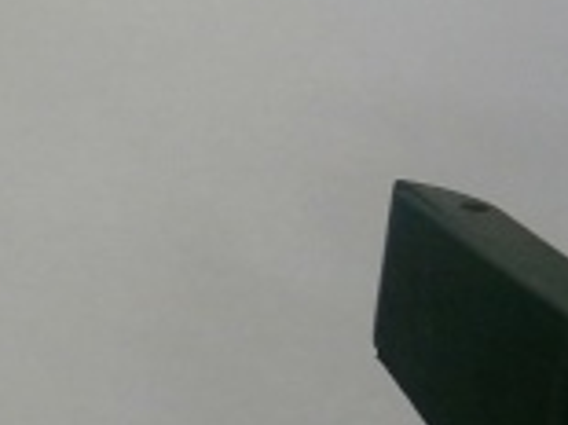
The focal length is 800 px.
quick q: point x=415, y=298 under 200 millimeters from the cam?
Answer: Yes
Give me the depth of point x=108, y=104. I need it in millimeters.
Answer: 269 millimeters
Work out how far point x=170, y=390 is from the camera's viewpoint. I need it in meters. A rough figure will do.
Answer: 0.20 meters
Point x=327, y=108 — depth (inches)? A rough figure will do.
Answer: 10 inches
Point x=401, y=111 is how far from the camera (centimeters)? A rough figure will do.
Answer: 24 centimeters
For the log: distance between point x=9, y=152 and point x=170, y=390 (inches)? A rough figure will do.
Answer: 4 inches
